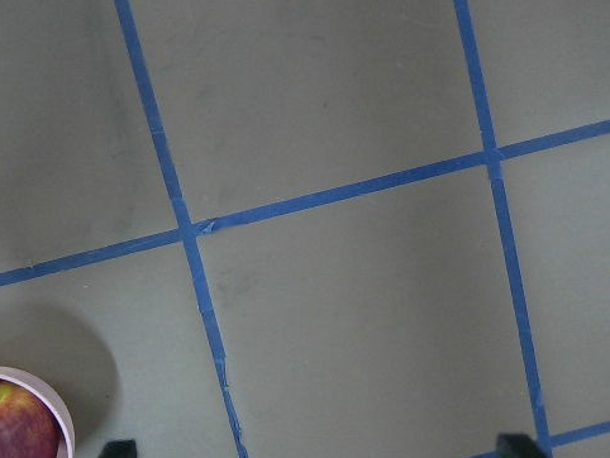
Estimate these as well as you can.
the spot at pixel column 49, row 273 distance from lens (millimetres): 426
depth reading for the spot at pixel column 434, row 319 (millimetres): 461
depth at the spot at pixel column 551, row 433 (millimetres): 485
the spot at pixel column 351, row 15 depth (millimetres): 426
